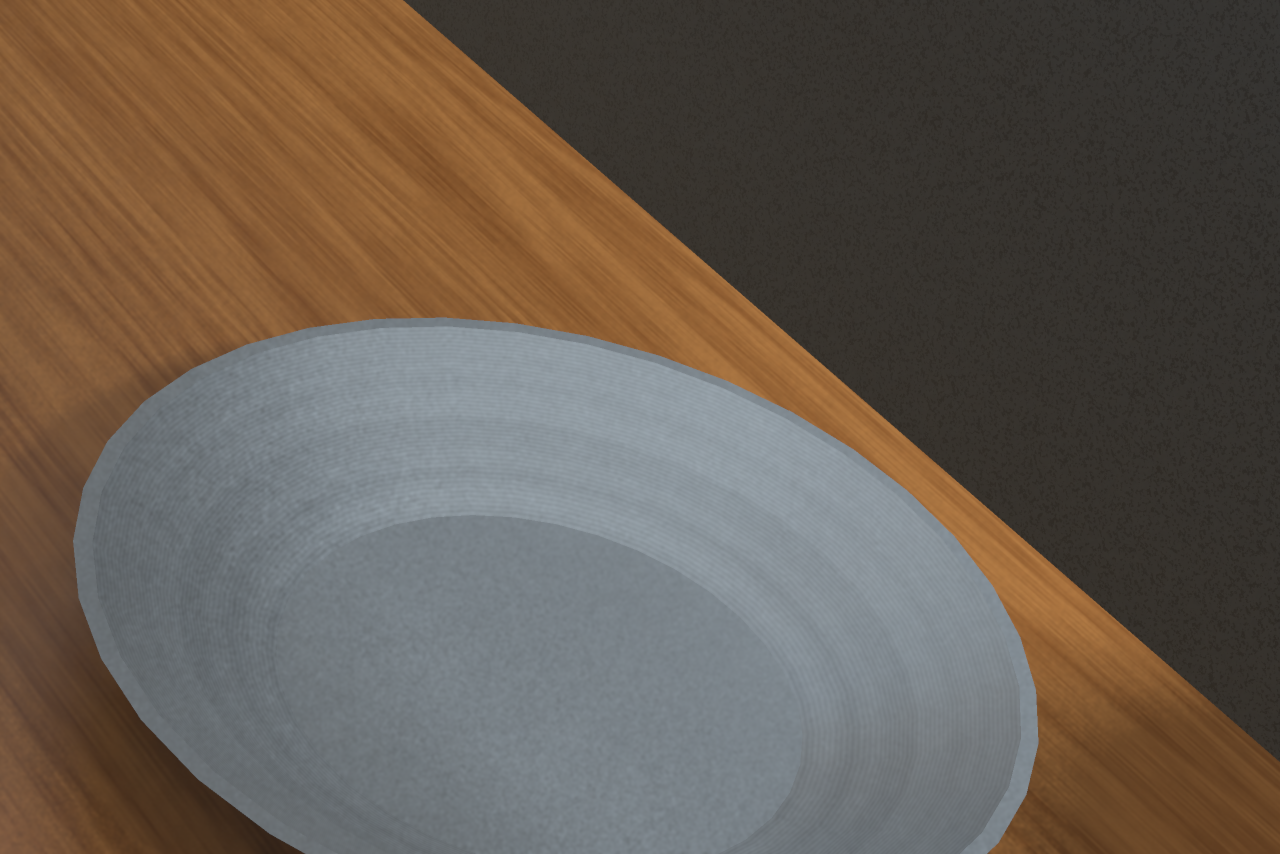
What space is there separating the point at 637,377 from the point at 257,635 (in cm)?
10.1

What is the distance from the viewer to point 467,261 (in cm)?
55.0

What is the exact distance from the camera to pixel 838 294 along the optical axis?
93.2 cm

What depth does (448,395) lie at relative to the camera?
47.6 centimetres

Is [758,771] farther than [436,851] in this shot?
Yes

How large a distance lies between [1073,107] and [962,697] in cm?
43.2

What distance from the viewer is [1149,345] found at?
0.824 m

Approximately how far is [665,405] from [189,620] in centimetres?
11.4

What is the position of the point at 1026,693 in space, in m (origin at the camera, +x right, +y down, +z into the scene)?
(0.066, 0.045, 0.431)

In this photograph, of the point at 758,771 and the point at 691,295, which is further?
the point at 691,295

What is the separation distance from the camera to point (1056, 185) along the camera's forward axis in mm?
842

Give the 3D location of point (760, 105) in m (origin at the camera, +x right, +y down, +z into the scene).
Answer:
(0.045, -0.120, 0.947)

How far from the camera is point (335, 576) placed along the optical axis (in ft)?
1.453

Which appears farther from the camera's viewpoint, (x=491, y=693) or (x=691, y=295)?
(x=691, y=295)

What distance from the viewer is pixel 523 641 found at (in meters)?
0.441

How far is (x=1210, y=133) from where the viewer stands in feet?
2.592

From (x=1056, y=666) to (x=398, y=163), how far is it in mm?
196

